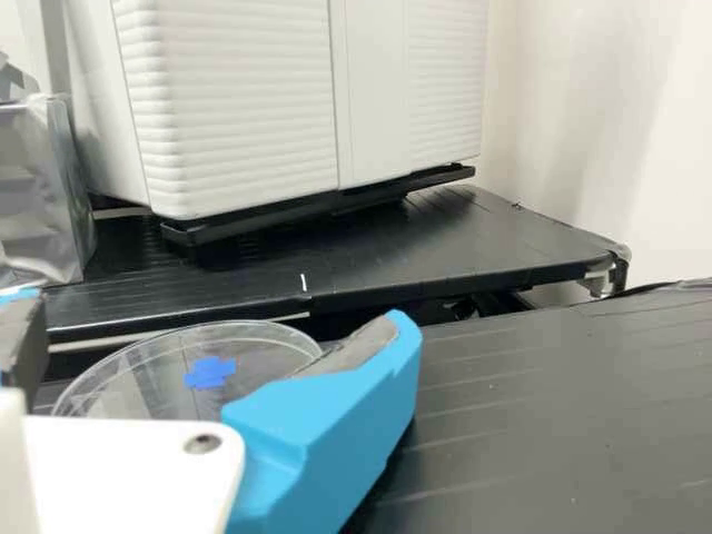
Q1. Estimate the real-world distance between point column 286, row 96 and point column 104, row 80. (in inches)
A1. 4.7

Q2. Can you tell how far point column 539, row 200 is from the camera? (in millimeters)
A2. 469

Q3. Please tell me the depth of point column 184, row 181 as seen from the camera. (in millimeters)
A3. 294

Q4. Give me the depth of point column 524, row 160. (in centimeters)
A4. 48.2

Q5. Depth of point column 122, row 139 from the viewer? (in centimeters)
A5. 32.5

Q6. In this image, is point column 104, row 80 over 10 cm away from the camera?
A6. yes

